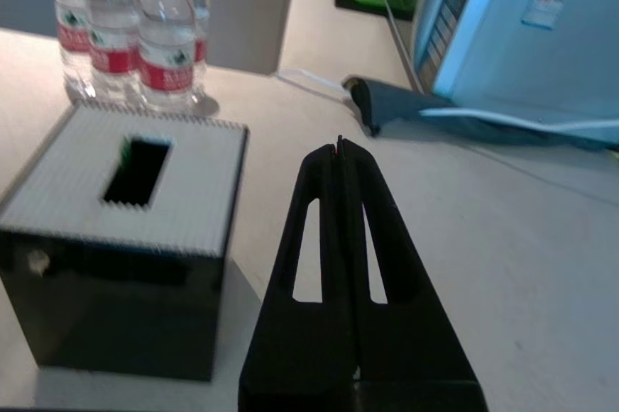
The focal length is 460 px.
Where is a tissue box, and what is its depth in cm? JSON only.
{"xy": [107, 229], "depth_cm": 25.8}
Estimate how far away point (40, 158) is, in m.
0.292
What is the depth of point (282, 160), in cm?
57.6
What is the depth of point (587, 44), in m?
0.645
